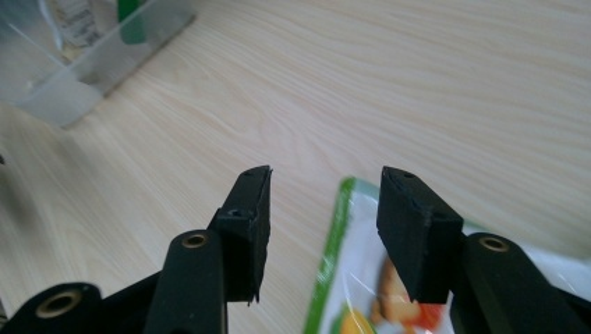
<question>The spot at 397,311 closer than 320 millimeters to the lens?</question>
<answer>Yes.</answer>
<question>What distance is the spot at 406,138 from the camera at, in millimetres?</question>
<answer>Depth: 231 millimeters.</answer>
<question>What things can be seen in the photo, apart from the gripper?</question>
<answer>A printed packet and a clear bin holding items</answer>
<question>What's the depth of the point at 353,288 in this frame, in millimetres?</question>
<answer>156 millimeters, roughly.</answer>
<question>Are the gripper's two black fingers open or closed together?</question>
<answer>The two fingers are open, with a gap between them.</answer>
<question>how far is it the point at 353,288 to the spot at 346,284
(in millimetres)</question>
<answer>Best guess: 4 millimeters.</answer>
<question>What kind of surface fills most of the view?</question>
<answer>It is a pale surface with a light wood-grain pattern.</answer>
